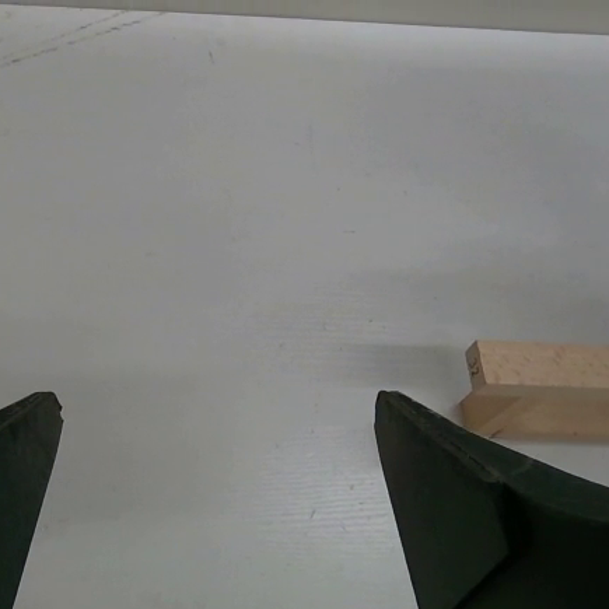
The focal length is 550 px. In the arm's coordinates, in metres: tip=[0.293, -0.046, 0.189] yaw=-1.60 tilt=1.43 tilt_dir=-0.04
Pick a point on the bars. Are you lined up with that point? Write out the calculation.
Bars: pixel (549, 368)
Where the gripper would land, going straight down: (204, 540)
Gap right in the image ≈ 0.168 m
Gap up in the image ≈ 0.064 m
Image right, in the arm's axes = (cos(yaw), sin(yaw)) = (cos(-1.60), sin(-1.60)) = (-0.029, -1.000)
Image up, in the arm's axes = (-sin(yaw), cos(yaw)) = (1.000, -0.029)
Move = gap right × image right + gap up × image up = 0.168 × (-0.029, -1.000) + 0.064 × (1.000, -0.029) = (0.059, -0.170) m
Target = tip + move = (0.293, -0.046) + (0.059, -0.170) = (0.352, -0.216) m
Length of the move = √(0.059² + (-0.170)²) = 0.180 m
Lined up (within 0.02 m)? 0.180 ≥ 0.02, so no
